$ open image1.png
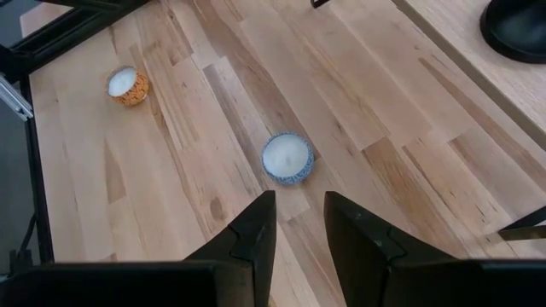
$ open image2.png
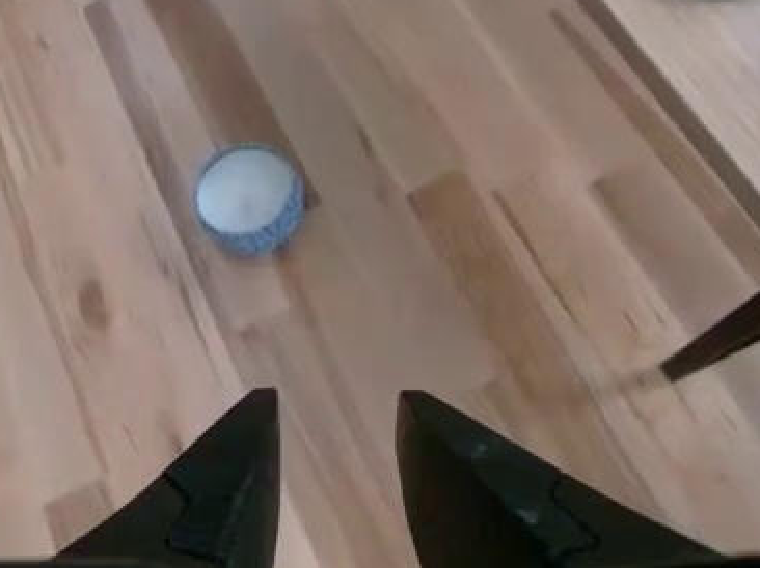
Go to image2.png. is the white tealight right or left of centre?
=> left
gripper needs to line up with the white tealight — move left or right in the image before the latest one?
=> left
